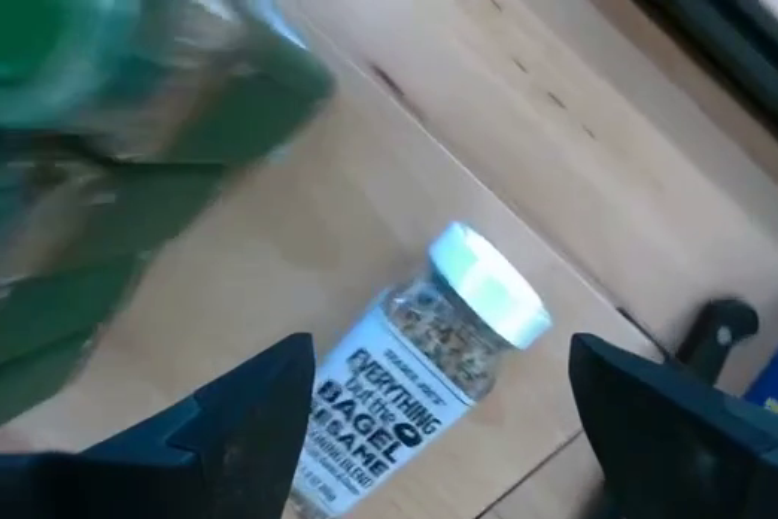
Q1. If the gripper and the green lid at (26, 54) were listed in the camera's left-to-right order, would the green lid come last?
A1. no

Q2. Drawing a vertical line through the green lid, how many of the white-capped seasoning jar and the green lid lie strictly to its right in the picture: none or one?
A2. one

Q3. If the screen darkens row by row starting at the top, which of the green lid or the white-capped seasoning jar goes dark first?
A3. the green lid

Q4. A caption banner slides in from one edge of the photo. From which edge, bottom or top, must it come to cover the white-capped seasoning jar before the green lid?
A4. bottom

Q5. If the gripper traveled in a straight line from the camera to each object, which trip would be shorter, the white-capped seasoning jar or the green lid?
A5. the green lid

